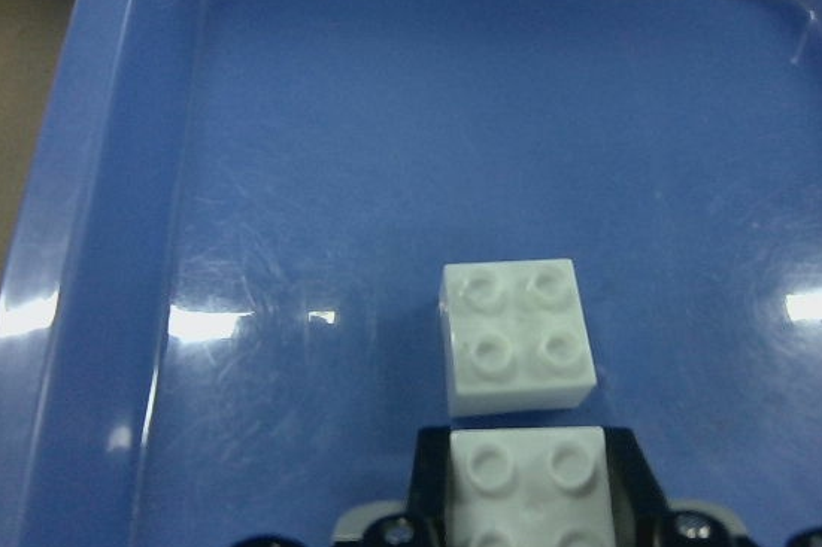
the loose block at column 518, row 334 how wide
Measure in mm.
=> A gripper closing on the loose block at column 518, row 334 needs an opening of about 33 millimetres.
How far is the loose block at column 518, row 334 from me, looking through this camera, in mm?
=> Relative to the camera, the loose block at column 518, row 334 sits at a depth of 161 millimetres.
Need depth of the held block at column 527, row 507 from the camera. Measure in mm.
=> The held block at column 527, row 507 has a depth from the camera of 143 millimetres.
